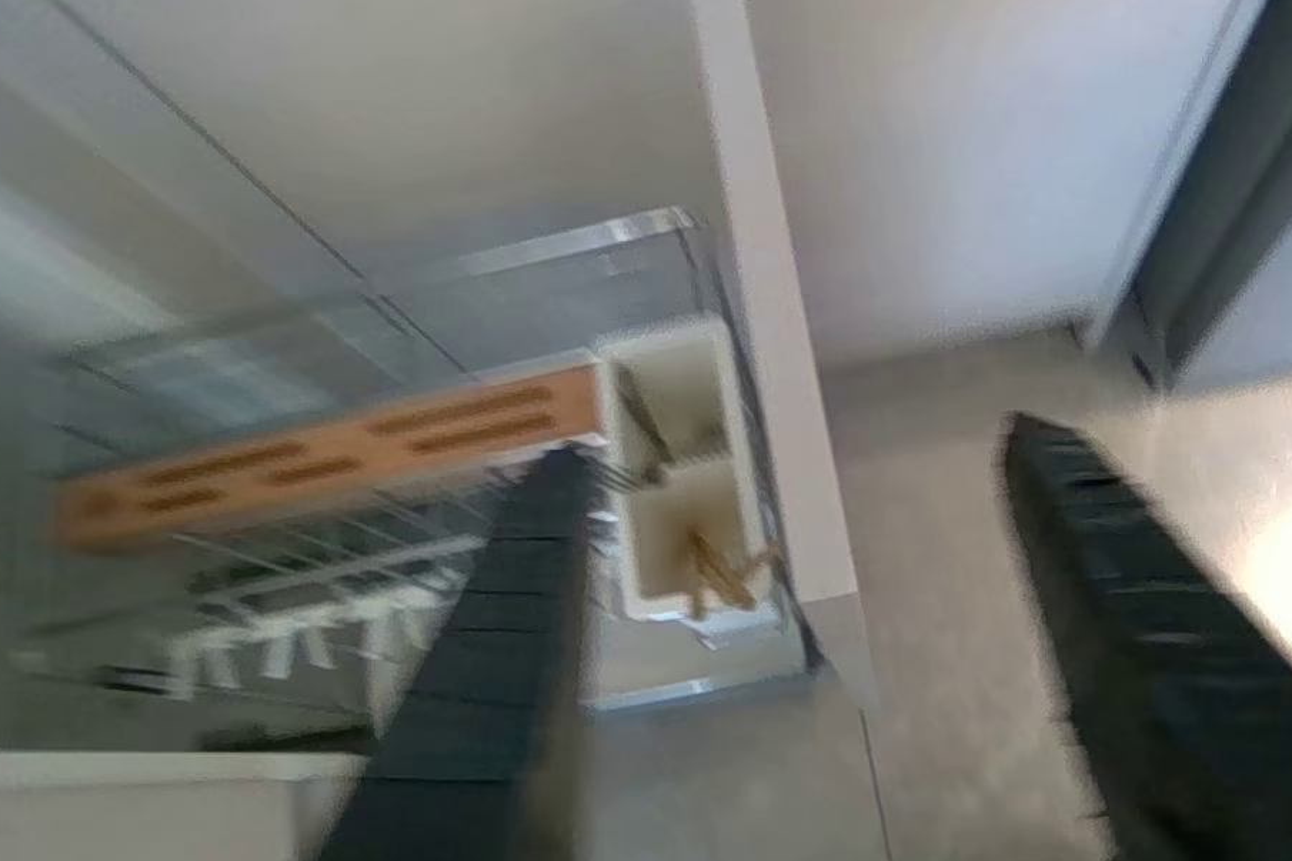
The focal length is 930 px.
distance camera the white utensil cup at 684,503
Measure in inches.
Looks like 19.5 in.

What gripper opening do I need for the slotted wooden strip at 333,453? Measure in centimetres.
About 5.1 cm.

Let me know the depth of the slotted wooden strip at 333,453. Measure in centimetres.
Maybe 54.4 cm.

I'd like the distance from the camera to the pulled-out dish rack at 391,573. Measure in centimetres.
It's about 61.4 cm away.

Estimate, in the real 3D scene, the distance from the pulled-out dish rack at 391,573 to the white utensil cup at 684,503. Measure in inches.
About 9.3 in, straight-line.

